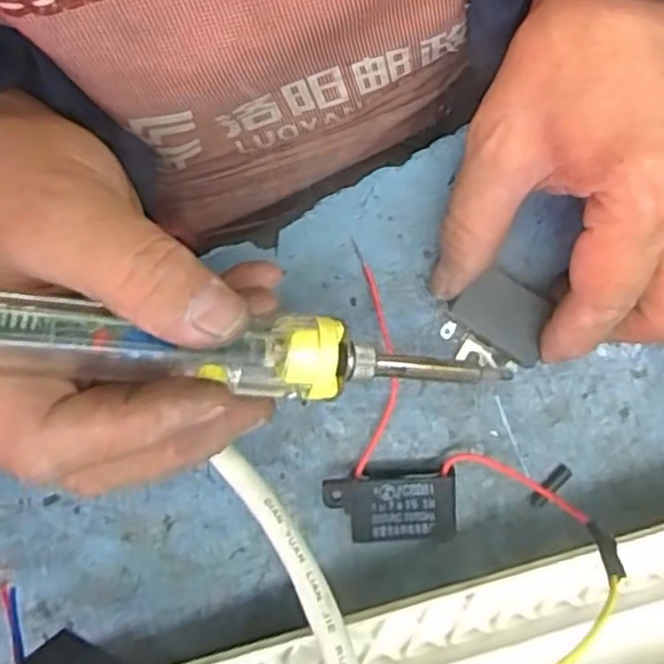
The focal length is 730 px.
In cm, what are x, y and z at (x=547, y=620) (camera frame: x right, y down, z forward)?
(7.0, 8.7, 25.1)

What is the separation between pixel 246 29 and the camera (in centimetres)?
21.7

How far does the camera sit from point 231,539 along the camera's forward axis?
0.30 metres

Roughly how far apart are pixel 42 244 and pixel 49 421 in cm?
4.6

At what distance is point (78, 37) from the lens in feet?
0.70

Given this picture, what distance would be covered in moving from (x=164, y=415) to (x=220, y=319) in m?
0.03

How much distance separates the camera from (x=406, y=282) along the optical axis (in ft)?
0.94

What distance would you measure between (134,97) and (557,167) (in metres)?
0.14

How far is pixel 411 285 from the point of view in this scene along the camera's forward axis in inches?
11.34

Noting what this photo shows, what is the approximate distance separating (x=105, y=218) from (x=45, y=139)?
1.49 inches

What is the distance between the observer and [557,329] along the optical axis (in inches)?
9.93

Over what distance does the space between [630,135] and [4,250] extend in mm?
182

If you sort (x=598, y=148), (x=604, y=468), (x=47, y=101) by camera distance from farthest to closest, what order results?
(x=604, y=468) > (x=47, y=101) > (x=598, y=148)

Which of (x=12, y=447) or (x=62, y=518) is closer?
(x=12, y=447)

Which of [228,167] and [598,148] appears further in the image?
[228,167]

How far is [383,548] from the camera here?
0.30m

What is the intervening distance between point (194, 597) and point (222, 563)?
14 millimetres

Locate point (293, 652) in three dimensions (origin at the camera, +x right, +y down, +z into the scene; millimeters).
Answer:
(-9, 96, 266)

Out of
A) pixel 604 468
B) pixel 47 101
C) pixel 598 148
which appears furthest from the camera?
pixel 604 468

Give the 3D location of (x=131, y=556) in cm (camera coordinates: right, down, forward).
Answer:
(-6.9, 7.5, 30.2)

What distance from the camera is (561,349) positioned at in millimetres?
257

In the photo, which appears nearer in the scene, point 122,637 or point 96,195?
point 96,195

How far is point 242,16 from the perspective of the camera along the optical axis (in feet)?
0.70
